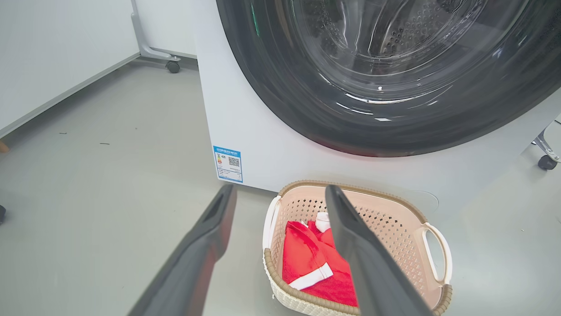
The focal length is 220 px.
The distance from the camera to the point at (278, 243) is 0.374 m.
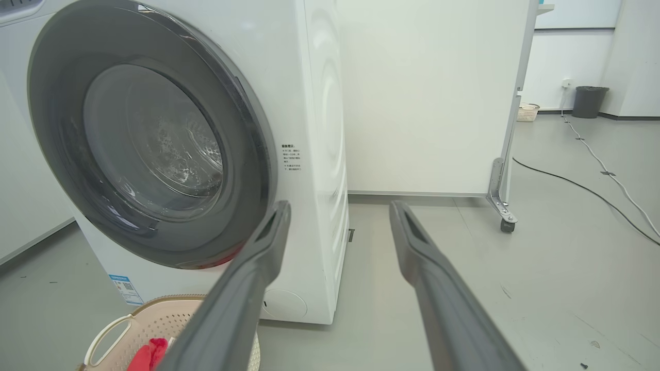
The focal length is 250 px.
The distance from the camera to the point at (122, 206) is 0.490 m.
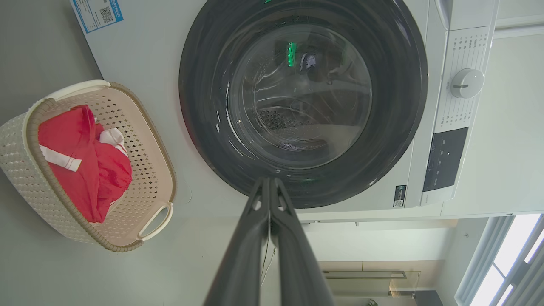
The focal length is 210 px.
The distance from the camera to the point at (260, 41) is 0.381 m.
